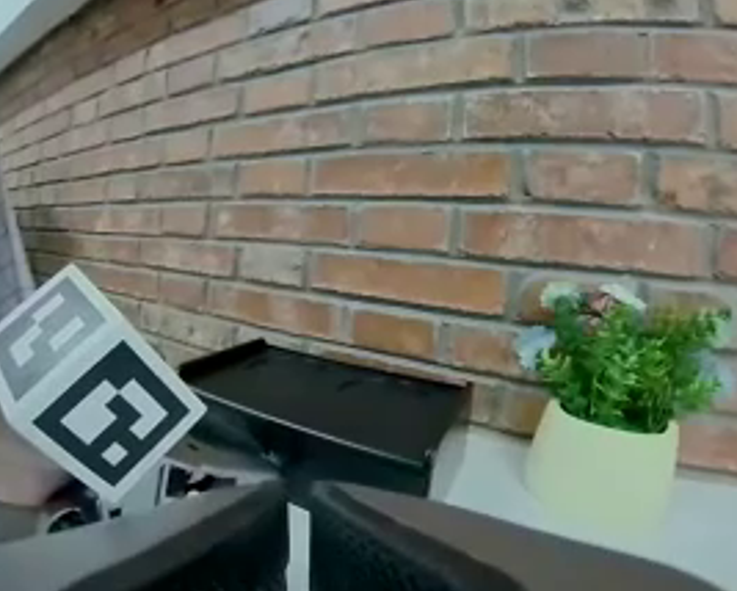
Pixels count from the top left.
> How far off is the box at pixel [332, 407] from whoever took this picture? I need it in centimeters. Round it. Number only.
34
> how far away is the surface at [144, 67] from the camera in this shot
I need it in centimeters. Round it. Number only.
63
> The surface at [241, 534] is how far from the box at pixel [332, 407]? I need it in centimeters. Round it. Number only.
26
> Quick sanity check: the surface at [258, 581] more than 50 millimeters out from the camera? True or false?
True
